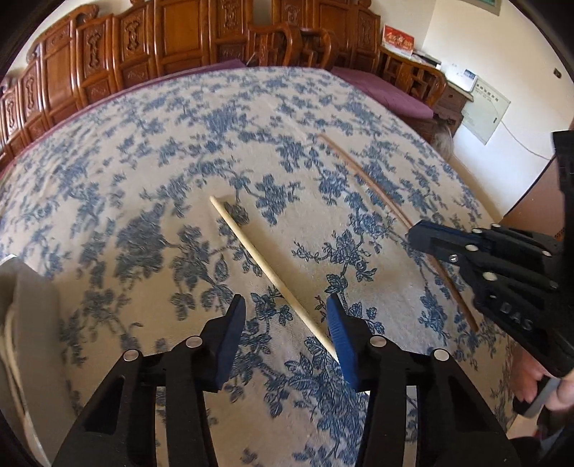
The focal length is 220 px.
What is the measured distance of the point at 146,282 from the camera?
131 millimetres

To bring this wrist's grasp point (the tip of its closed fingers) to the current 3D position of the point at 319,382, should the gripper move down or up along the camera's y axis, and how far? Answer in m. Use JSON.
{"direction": "down", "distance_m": 0.048}

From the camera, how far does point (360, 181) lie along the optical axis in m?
0.210

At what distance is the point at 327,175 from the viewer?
0.207m

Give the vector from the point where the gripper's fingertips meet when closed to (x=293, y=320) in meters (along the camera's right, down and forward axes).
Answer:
(0.005, 0.013, 0.002)

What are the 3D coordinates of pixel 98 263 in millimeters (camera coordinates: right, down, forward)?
(-154, 16, 131)

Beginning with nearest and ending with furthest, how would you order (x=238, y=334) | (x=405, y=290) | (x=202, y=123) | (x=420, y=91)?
(x=238, y=334) → (x=405, y=290) → (x=202, y=123) → (x=420, y=91)

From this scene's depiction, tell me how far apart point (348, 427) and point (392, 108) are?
0.940m

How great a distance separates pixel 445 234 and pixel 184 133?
0.285 metres

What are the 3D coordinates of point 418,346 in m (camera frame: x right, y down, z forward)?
(0.096, 0.075, 0.128)

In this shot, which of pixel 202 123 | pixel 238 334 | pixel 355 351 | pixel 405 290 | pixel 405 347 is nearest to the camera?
pixel 355 351

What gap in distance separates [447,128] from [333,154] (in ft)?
5.067

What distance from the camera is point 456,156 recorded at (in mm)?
1201

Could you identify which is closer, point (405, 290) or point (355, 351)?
point (355, 351)

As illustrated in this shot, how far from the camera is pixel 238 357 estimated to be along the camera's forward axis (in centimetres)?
11.6

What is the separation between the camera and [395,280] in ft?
0.508

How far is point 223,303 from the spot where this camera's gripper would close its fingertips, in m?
0.040

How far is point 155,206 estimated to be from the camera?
0.166 meters

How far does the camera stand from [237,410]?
0.325 feet

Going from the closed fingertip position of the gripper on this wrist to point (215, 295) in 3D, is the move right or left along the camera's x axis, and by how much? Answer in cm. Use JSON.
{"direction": "left", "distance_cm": 4.6}

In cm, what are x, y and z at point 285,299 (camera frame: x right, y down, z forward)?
(-0.1, 3.6, 13.9)

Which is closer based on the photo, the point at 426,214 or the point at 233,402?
the point at 233,402

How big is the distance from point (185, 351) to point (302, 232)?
0.121m

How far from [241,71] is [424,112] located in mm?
831

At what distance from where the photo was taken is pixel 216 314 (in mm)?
129

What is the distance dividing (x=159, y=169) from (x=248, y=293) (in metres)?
0.160

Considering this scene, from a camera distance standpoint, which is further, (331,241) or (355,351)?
(331,241)
